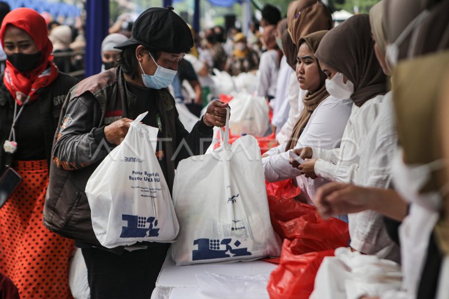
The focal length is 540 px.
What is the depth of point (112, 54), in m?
5.031
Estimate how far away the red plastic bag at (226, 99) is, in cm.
571.1
